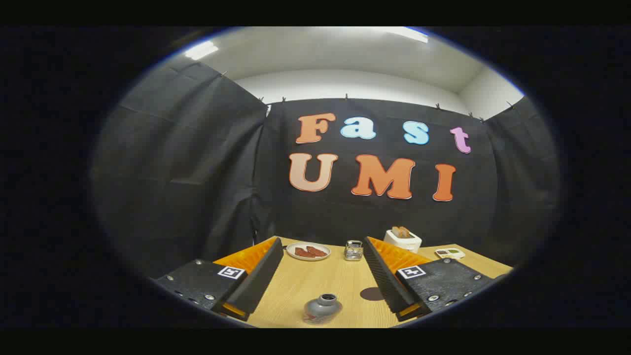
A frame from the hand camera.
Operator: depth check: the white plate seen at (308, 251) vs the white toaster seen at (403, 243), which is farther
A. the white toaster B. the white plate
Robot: B
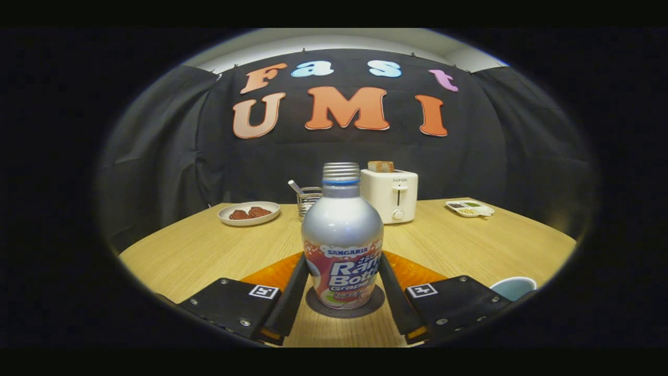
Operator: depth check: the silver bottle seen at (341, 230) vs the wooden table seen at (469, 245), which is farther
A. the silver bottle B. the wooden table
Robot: B
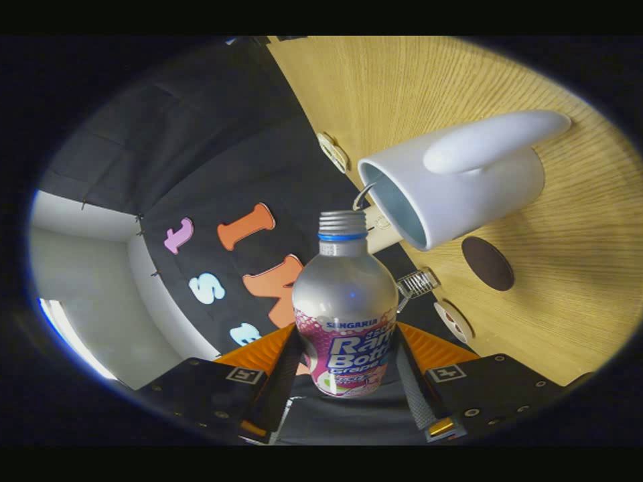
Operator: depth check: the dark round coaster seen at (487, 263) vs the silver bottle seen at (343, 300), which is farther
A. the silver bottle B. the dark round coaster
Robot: B
